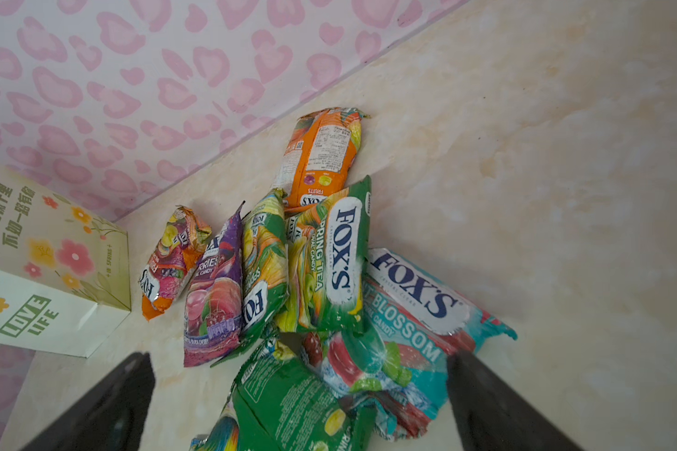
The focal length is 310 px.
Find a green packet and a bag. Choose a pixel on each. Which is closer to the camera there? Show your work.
Green packet: at (329, 230), depth ≈ 30.0 cm
Bag: at (5, 267), depth ≈ 40.0 cm
Depths: 30.0 < 40.0
Closer: green packet
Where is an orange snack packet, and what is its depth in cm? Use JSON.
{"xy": [325, 140], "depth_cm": 38.7}
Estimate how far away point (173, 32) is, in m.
0.467
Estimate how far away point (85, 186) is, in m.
0.694
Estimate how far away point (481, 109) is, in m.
0.330
